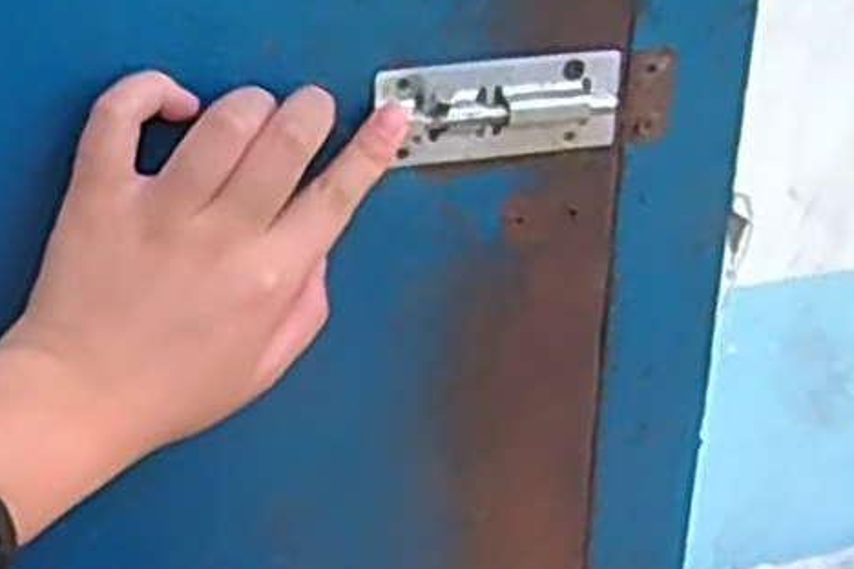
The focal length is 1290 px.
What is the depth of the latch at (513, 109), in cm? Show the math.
Endpoints: (372, 104), (620, 79)
True size ≈ 8.6 cm
Size in pixels = √((620 - 372)² + (104 - 79)²) = 249 px
Distance from the camera = focal length · true size / size in pixels = 1290 · 8.6 / 249 = 44.6 cm
